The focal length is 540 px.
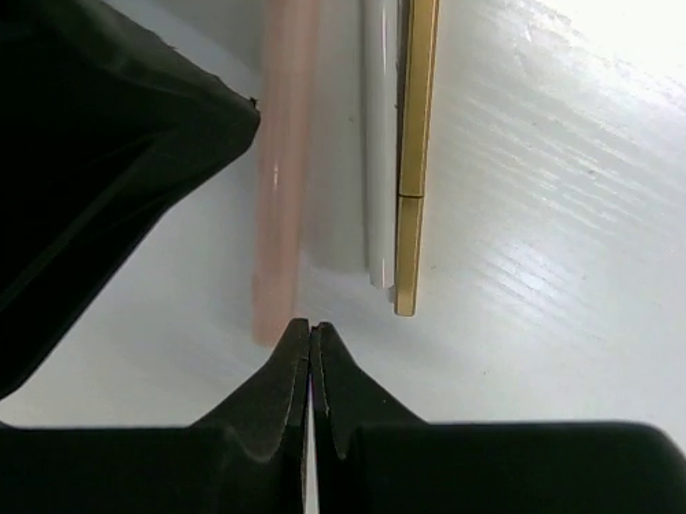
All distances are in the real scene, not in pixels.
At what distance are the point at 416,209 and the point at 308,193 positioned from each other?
3.1 cm

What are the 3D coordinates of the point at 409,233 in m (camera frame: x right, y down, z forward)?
(0.018, -0.006, 0.151)

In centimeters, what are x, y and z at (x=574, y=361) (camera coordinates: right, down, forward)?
(7.2, 3.2, 17.0)

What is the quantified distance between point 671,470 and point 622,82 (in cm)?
11.8

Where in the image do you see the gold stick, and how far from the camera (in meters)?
(420, 95), 0.132 meters

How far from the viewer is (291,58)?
13.7cm

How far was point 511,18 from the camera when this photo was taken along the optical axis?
0.125 meters

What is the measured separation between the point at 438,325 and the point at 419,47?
0.277 feet

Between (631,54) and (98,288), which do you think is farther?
(631,54)

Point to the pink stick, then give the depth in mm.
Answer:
(283, 136), 147 mm

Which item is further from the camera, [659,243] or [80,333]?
[80,333]

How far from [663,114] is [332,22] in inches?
3.24

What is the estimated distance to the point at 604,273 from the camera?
154 mm

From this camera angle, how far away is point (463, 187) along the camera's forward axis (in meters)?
0.147

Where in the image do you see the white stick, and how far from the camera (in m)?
(379, 95), 0.136 m

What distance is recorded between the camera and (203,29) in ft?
0.447

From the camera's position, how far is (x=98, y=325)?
194 millimetres

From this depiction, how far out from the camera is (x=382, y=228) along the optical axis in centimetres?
15.3

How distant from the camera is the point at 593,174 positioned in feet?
0.460
